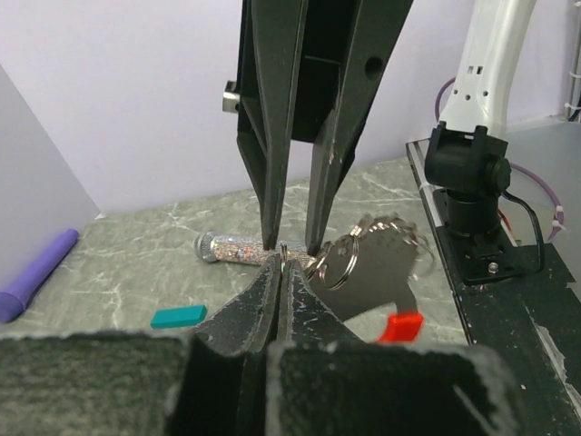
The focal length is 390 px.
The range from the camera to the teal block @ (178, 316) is 53.5 cm.
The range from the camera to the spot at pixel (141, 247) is 73.7 cm.
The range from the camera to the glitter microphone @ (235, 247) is 59.4 cm.
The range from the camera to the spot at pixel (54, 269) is 75.4 cm.
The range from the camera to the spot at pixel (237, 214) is 73.8 cm.
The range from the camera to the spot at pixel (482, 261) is 46.5 cm.
